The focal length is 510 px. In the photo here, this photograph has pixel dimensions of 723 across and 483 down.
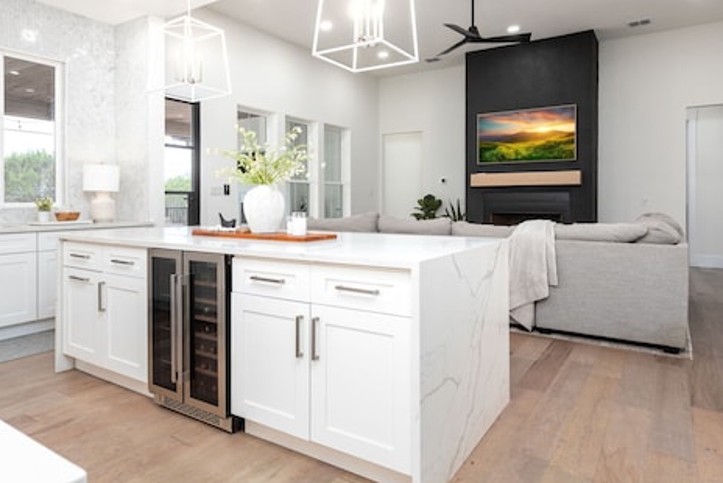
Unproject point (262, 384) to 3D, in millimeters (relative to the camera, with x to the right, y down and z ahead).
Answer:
(-429, 605, 2183)

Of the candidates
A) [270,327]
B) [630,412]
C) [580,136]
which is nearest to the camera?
[270,327]

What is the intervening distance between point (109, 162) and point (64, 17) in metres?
1.47

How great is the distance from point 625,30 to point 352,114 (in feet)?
13.0

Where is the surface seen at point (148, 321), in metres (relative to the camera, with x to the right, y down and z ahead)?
(-1.09, 0.41, 2.53)

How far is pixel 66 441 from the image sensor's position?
223 cm

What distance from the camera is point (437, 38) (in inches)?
269

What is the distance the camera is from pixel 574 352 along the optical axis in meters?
3.65

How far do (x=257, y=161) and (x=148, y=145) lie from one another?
277 cm

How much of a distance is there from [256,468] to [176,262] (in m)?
0.99

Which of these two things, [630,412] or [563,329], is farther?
[563,329]

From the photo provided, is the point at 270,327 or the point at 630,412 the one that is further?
the point at 630,412

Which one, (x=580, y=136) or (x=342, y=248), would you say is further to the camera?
(x=580, y=136)

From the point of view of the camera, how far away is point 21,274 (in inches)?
152

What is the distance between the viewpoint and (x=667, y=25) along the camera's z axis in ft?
21.9

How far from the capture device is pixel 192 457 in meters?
2.13

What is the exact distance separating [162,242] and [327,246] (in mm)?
868

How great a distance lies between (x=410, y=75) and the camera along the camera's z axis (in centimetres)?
873

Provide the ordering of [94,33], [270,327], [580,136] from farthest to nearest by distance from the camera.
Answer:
[580,136] > [94,33] > [270,327]

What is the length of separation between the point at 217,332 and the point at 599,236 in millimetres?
2856

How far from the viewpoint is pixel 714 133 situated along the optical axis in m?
7.70

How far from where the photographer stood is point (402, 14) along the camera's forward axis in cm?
602

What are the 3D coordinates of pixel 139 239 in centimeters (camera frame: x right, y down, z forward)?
(-119, -1, 263)
